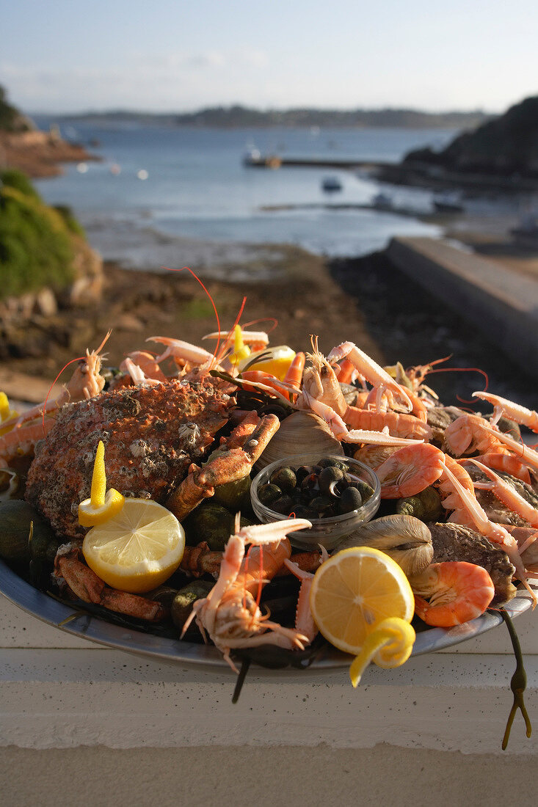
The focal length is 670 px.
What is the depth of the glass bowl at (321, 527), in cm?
42.1
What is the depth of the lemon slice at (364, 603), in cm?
37.6
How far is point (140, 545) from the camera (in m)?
0.419
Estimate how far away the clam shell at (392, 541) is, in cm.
41.4
